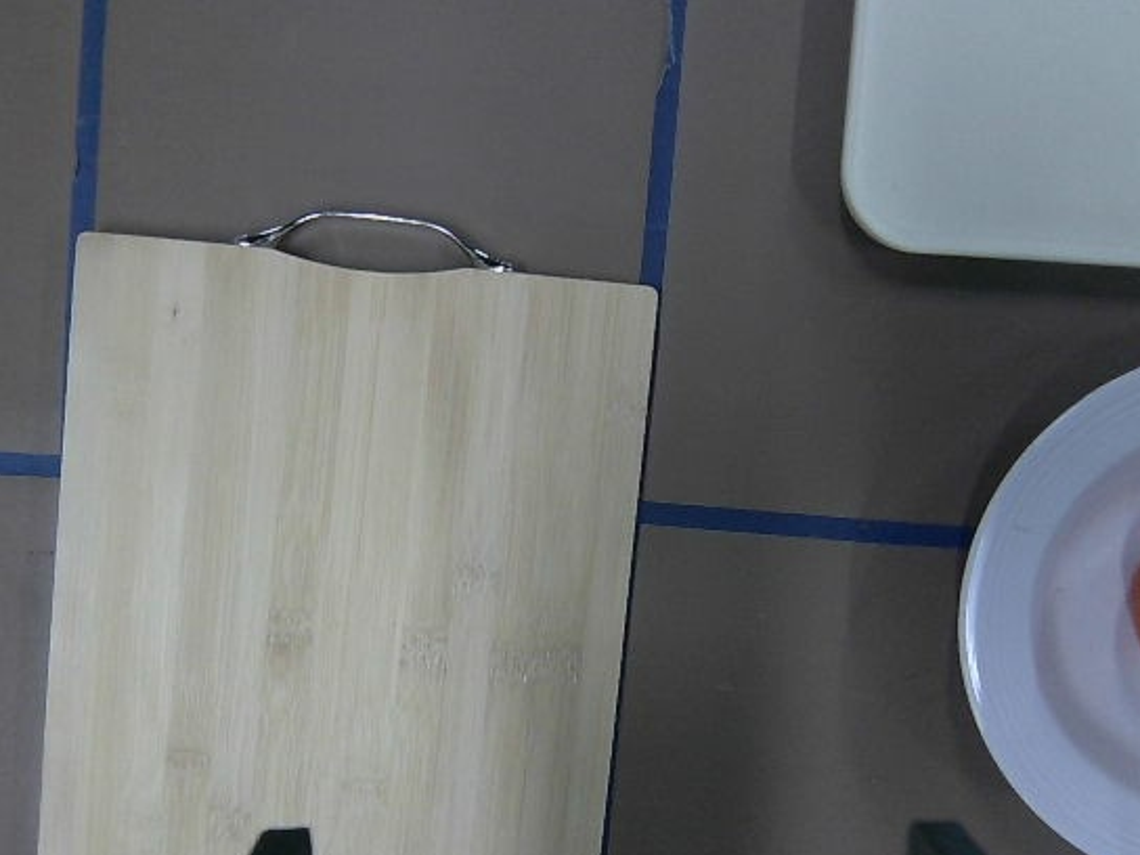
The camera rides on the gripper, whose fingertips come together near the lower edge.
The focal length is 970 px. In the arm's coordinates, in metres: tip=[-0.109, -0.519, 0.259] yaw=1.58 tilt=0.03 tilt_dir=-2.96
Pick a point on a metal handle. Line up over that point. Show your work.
Metal handle: pixel (271, 237)
Going straight down, the gripper lands at: (558, 596)
Gap right in the image ≈ -0.118 m
Gap up in the image ≈ 0.151 m
Image right, in the arm's axes = (cos(yaw), sin(yaw)) = (cos(1.58), sin(1.58)) = (-0.009, 1.000)
Image up, in the arm's axes = (-sin(yaw), cos(yaw)) = (-1.000, -0.009)
Move = gap right × image right + gap up × image up = -0.118 × (-0.009, 1.000) + 0.151 × (-1.000, -0.009) = (-0.150, -0.119) m
New position = tip + move = (-0.109, -0.519) + (-0.150, -0.119) = (-0.259, -0.638) m
Distance to move = √((-0.150)² + (-0.119)²) = 0.191 m
Lined up before the move (within 0.02 m)? 0.191 ≥ 0.02, so no
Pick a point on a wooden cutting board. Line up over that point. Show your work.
Wooden cutting board: pixel (348, 495)
Going straight down, the gripper lands at: (558, 596)
Gap right in the image ≈ -0.088 m
Gap up in the image ≈ 0.044 m
Image right, in the arm's axes = (cos(yaw), sin(yaw)) = (cos(1.58), sin(1.58)) = (-0.009, 1.000)
Image up, in the arm's axes = (-sin(yaw), cos(yaw)) = (-1.000, -0.009)
Move = gap right × image right + gap up × image up = -0.088 × (-0.009, 1.000) + 0.044 × (-1.000, -0.009) = (-0.043, -0.088) m
New position = tip + move = (-0.109, -0.519) + (-0.043, -0.088) = (-0.152, -0.607) m
Distance to move = √((-0.043)² + (-0.088)²) = 0.098 m
Lined up before the move (within 0.02 m)? 0.098 ≥ 0.02, so no
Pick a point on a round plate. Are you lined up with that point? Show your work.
Round plate: pixel (1086, 732)
Going straight down, the gripper lands at: (558, 596)
Gap right in the image ≈ 0.218 m
Gap up in the image ≈ -0.058 m
Image right, in the arm's axes = (cos(yaw), sin(yaw)) = (cos(1.58), sin(1.58)) = (-0.009, 1.000)
Image up, in the arm's axes = (-sin(yaw), cos(yaw)) = (-1.000, -0.009)
Move = gap right × image right + gap up × image up = 0.218 × (-0.009, 1.000) + (-0.058) × (-1.000, -0.009) = (0.056, 0.219) m
New position = tip + move = (-0.109, -0.519) + (0.056, 0.219) = (-0.053, -0.300) m
Distance to move = √(0.056² + 0.219²) = 0.226 m
Lined up (within 0.02 m)? 0.226 ≥ 0.02, so no
